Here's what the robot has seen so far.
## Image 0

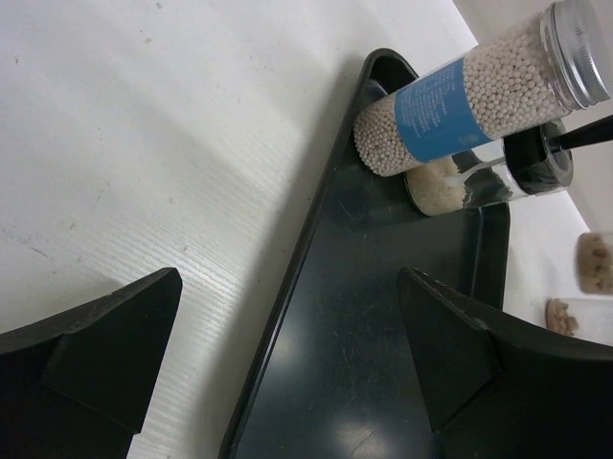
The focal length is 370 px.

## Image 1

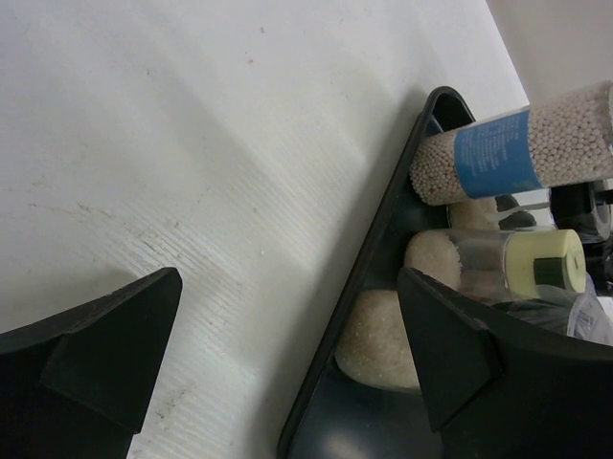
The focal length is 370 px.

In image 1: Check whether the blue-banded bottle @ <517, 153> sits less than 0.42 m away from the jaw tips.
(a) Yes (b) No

(a)

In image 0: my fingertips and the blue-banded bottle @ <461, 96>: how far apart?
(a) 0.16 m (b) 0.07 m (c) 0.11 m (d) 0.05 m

(a)

